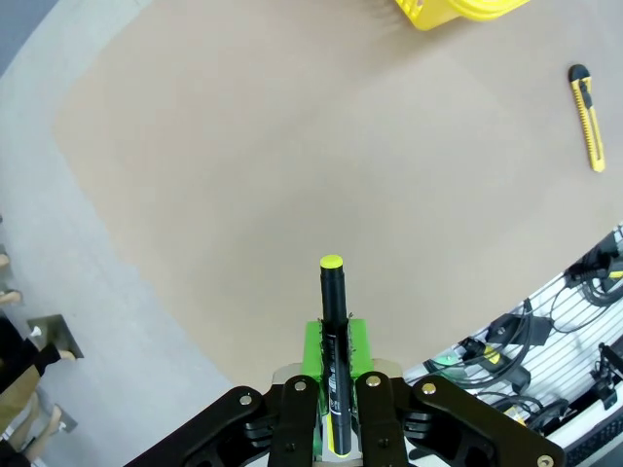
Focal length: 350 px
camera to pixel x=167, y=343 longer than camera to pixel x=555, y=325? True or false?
true
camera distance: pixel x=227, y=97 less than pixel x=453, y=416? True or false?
false
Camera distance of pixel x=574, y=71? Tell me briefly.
Close to 0.319 m.
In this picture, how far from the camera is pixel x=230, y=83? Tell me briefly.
Roughly 0.366 m.
